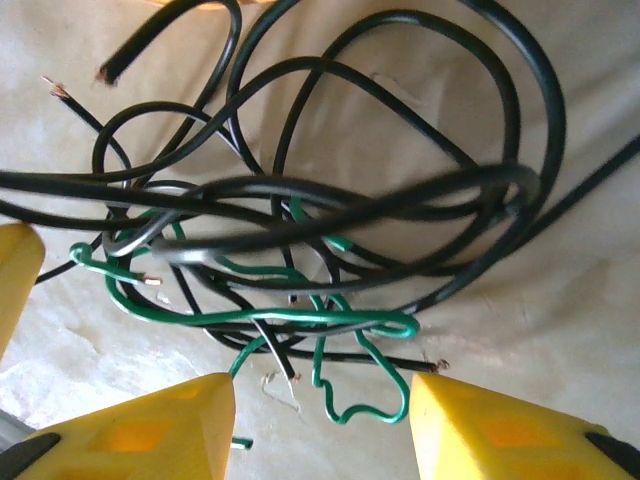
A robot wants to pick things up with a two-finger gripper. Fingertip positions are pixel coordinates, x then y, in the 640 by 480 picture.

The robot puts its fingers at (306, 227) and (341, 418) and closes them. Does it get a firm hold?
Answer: Yes

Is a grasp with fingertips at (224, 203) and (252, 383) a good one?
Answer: Yes

